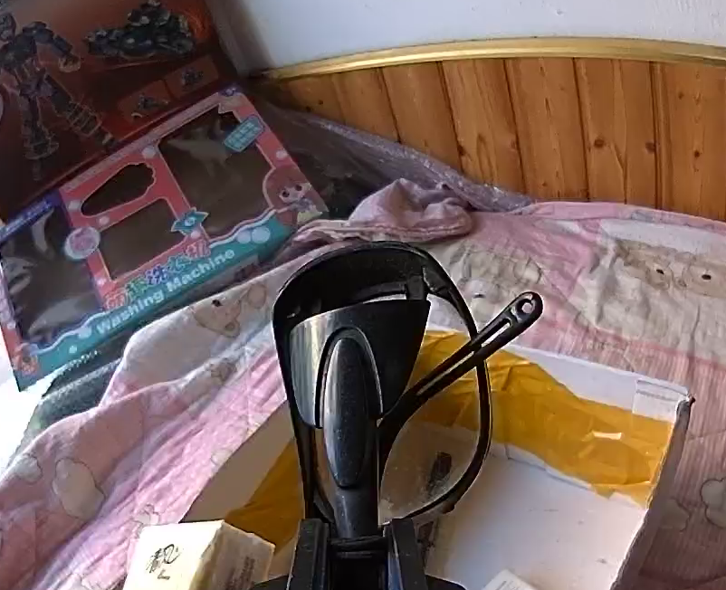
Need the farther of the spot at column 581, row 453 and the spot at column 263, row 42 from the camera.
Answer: the spot at column 263, row 42
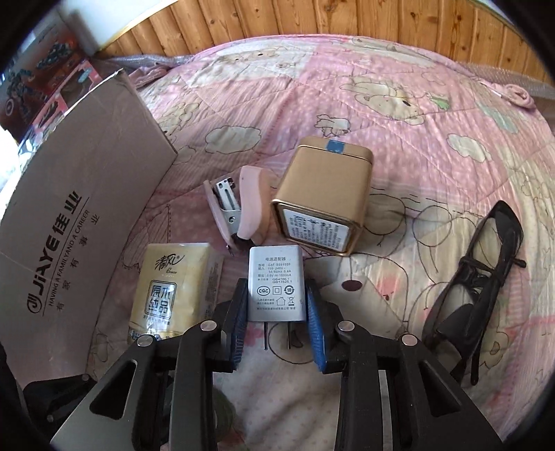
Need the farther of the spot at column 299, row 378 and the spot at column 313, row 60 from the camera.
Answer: the spot at column 313, row 60
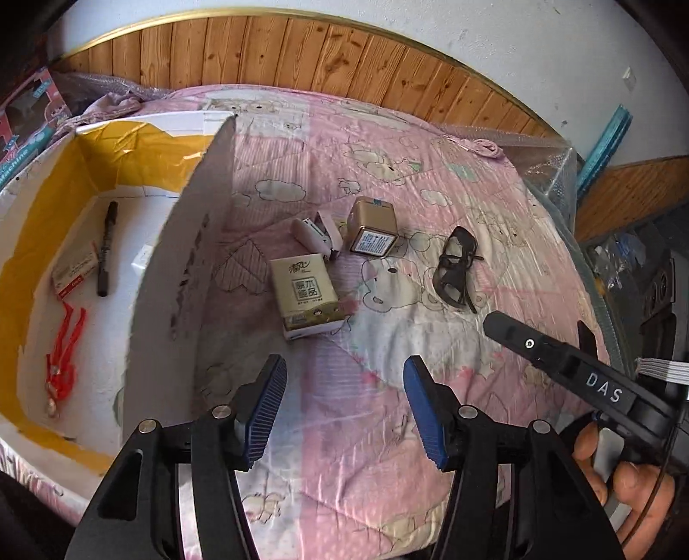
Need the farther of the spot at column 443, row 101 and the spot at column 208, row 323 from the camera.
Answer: the spot at column 443, row 101
